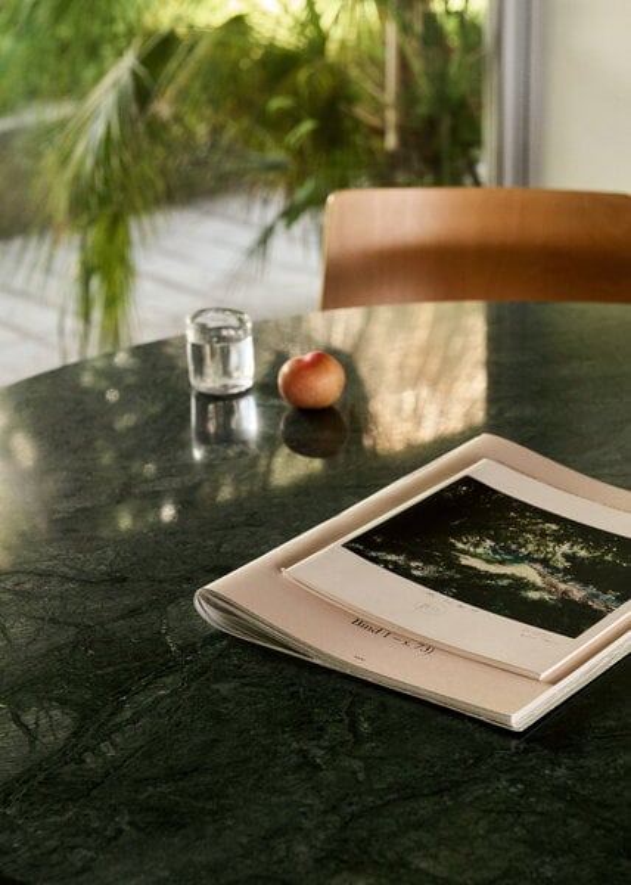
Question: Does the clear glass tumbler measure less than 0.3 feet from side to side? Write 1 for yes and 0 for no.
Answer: 1

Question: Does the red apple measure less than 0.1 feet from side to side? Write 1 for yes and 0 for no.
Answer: 0

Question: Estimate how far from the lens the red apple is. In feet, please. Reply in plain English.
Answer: It's 7.1 feet away.

